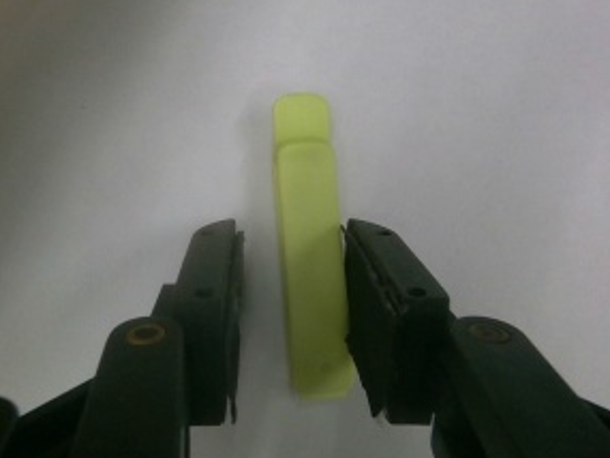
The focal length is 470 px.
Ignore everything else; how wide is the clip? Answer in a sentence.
Side to side, the width of the clip is about 1.2 cm.

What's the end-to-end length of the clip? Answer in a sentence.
The longest visible dimension of the clip is 6.1 cm.

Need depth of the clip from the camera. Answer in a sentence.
The camera depth at the clip is 9.0 cm.

